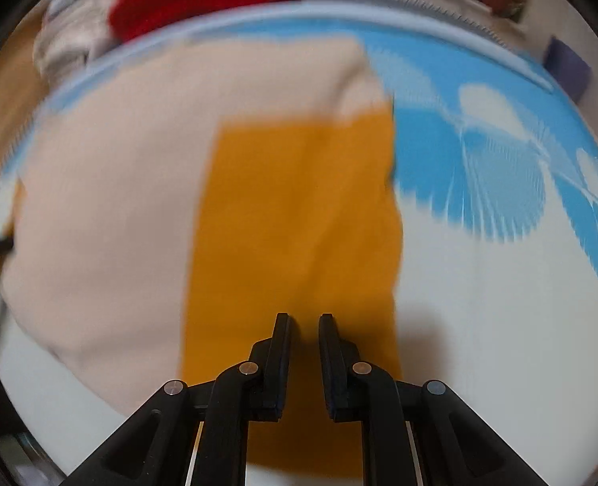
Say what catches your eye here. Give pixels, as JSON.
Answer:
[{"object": "red knit", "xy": [189, 3]}, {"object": "pale blanket", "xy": [67, 35]}]

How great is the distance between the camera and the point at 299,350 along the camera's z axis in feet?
0.383

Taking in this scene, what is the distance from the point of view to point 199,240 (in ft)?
0.485

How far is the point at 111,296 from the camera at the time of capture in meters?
0.135

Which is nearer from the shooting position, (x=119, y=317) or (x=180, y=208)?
(x=119, y=317)

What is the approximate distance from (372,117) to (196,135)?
0.161 metres

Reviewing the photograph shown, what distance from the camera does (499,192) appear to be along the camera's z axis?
164 mm

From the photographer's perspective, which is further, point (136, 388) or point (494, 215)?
point (494, 215)

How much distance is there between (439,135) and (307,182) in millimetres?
145

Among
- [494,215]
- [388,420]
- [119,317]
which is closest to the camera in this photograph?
[388,420]

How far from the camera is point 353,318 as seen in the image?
0.125 meters

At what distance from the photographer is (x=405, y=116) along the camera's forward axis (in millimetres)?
203

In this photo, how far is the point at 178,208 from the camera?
163 mm

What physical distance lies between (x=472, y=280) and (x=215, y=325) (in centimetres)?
16.8

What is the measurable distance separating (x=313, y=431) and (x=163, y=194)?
19.2 centimetres

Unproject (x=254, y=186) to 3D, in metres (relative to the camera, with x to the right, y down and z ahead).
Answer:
(-0.030, -0.038, 0.160)

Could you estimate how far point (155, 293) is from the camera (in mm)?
136

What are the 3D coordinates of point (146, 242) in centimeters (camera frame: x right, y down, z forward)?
(-11.1, -0.2, 15.4)
